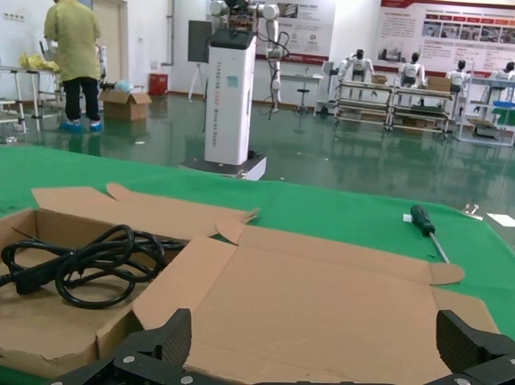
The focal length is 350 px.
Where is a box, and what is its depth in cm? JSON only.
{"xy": [437, 84], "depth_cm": 587.2}
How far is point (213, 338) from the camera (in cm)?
30.8
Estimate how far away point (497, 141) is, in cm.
568.4
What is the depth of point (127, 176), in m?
0.781
